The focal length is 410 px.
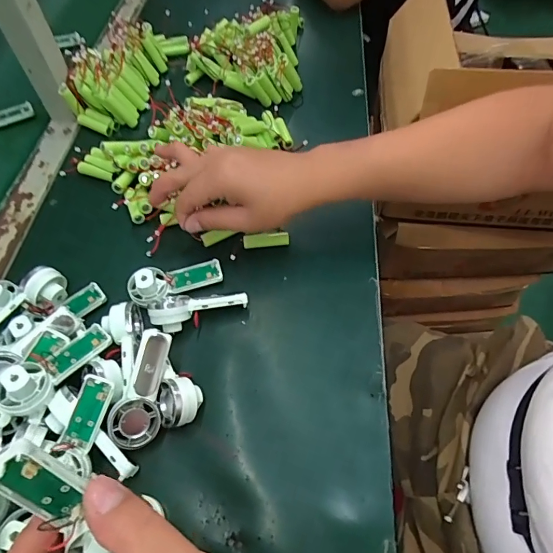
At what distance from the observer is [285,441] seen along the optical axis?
13.92 inches

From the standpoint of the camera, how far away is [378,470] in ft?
1.102

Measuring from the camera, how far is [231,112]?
49.8cm

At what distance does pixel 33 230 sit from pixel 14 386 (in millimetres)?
219

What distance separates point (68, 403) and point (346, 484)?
0.764 ft

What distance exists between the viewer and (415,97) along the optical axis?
25.18 inches

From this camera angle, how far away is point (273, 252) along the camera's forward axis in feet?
1.485

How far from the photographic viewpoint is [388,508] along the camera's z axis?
1.061 feet

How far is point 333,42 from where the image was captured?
69.6 cm

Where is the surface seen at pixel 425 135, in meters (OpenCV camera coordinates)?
(0.137, -0.131, 0.380)

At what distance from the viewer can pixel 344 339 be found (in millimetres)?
408

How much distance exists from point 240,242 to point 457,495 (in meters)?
0.325

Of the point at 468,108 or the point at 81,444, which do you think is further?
the point at 468,108

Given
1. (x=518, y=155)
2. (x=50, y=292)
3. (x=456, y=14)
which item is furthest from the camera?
(x=456, y=14)

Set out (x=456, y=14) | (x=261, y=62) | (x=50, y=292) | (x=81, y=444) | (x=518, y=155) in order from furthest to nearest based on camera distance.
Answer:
(x=456, y=14) → (x=261, y=62) → (x=50, y=292) → (x=518, y=155) → (x=81, y=444)

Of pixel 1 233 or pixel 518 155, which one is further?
pixel 1 233

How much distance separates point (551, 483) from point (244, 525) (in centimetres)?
23.1

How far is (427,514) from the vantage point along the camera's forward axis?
43.1 centimetres

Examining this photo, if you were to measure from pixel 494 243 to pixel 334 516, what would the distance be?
0.497m

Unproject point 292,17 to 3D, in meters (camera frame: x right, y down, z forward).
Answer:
(0.025, -0.405, 0.643)

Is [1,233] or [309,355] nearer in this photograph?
[309,355]

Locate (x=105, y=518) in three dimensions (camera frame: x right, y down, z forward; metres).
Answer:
(-0.079, 0.111, 0.189)

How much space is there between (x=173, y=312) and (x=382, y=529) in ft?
0.810
